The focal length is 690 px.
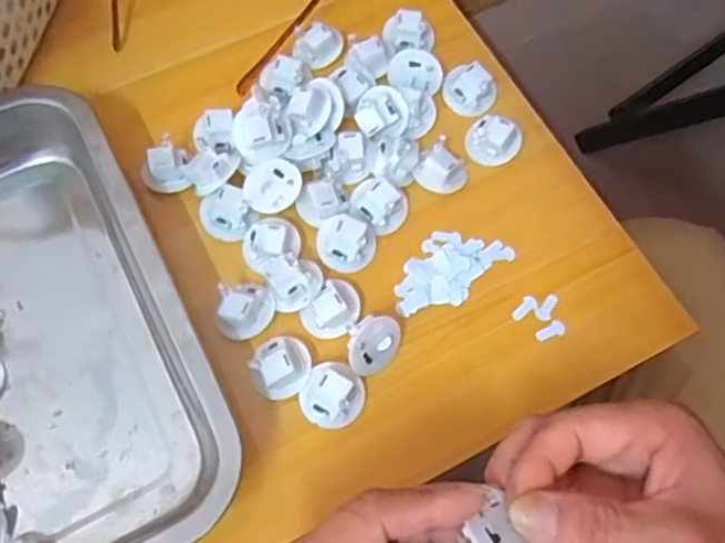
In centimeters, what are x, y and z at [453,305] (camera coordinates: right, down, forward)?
(5.0, 1.8, 37.6)

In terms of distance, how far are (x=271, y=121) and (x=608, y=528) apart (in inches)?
10.27

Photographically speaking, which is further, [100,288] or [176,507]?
[100,288]

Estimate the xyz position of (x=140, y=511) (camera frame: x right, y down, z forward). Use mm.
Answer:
(-107, 116, 334)

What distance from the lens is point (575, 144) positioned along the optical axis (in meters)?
1.025

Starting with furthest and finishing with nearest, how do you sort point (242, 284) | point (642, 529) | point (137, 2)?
point (137, 2), point (242, 284), point (642, 529)

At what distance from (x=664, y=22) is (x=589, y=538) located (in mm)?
1157

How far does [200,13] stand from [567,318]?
309mm

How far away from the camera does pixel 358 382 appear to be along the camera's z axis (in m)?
0.355

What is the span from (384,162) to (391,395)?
13.2cm

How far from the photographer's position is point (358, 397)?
0.352 metres

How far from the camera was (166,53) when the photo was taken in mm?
450

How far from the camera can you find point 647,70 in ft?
3.978

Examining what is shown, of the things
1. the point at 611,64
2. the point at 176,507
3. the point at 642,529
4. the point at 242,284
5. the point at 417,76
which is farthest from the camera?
the point at 611,64

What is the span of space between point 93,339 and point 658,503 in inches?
11.08

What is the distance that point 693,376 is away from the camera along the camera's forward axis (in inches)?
16.55

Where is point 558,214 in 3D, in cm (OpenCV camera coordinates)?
(11.4, -3.3, 40.2)

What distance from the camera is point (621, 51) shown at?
1.207m

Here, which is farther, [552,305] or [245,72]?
[245,72]

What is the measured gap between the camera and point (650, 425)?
273 mm

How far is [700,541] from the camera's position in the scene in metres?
0.247

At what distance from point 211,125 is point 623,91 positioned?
102.8 cm
